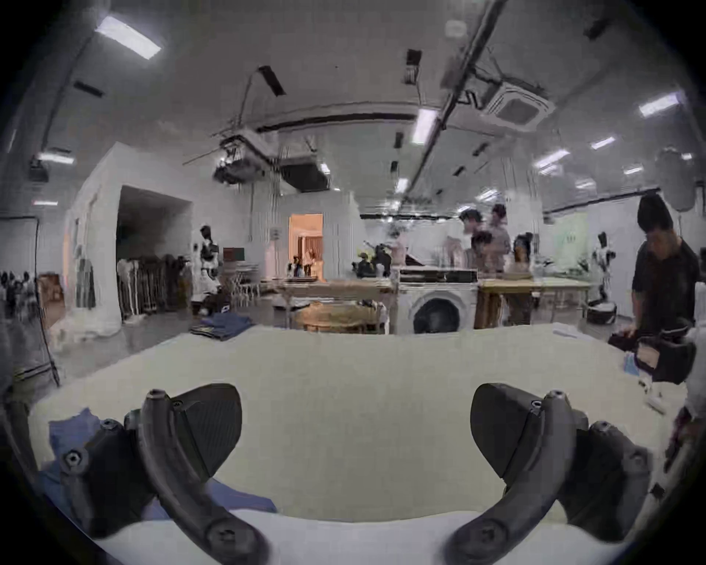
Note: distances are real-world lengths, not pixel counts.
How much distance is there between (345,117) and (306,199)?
10.907 feet

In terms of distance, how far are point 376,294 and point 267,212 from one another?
532.7cm

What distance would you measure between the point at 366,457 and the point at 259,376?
376 mm

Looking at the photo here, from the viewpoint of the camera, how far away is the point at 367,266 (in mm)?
2772

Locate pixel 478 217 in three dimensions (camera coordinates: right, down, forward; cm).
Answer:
(127.6, -66.9, 182.4)

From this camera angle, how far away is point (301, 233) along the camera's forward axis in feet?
21.332

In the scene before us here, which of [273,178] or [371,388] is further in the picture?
[273,178]

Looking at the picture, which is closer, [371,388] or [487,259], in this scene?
[371,388]

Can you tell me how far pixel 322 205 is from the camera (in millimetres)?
6154

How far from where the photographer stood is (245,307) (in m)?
3.819

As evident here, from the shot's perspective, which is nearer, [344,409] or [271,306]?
[344,409]

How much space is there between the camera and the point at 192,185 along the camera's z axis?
349.9cm

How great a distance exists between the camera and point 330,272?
6.327 metres

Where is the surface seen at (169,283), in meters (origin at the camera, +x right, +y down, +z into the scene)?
(-3.826, 0.010, 3.276)

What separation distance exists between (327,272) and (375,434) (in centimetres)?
609.2

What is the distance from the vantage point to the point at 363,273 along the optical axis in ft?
9.074

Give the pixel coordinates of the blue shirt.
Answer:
(71, 431)

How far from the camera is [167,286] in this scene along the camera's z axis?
3291 millimetres
